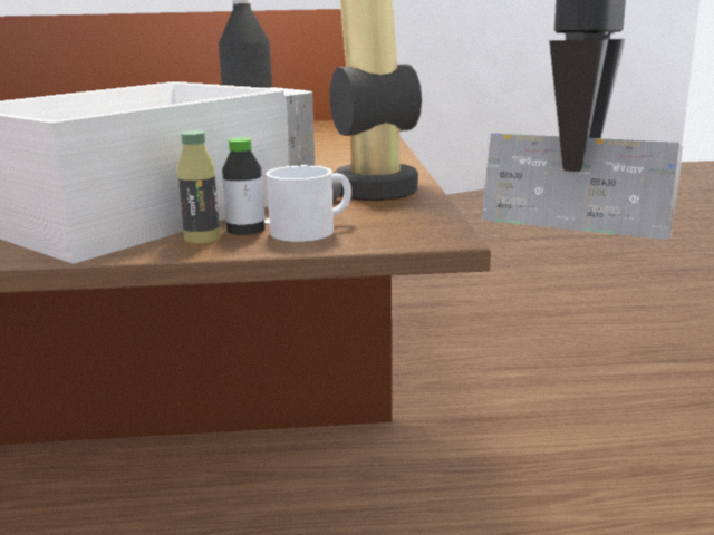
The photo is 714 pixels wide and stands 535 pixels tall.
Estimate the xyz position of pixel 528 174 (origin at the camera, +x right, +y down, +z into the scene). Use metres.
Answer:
(0.171, -0.093, 0.749)

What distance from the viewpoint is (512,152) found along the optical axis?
75.6 cm

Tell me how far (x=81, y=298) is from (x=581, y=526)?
4.782ft

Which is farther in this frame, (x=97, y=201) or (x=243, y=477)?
(x=243, y=477)

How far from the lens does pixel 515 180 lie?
756mm

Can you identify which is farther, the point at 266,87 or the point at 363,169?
the point at 266,87

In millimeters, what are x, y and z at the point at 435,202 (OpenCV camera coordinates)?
(121, -100, 1154)

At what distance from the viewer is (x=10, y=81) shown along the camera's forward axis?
1.906m

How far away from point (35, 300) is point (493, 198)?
1698 millimetres

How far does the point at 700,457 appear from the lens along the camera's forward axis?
6.904ft

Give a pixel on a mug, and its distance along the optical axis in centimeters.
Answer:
(304, 202), 96.0 centimeters

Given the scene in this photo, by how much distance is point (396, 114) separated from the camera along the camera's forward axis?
1152 millimetres

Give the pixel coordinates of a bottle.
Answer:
(242, 190)

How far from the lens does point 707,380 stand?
2526mm

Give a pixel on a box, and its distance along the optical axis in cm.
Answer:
(589, 195), 72.3 cm

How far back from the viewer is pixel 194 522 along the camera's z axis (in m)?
1.883

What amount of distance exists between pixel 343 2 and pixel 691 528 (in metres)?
1.494

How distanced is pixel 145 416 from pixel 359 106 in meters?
1.461

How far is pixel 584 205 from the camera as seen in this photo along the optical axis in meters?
0.726

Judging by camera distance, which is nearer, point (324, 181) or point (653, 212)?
point (653, 212)
